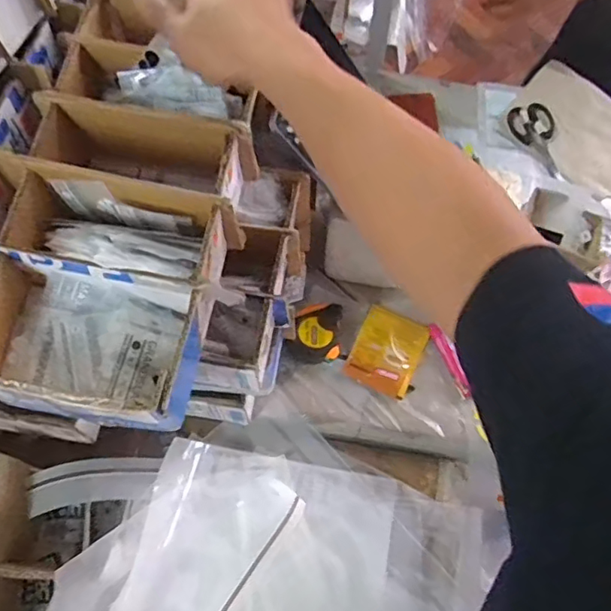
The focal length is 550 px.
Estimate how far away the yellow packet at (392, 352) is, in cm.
72.0
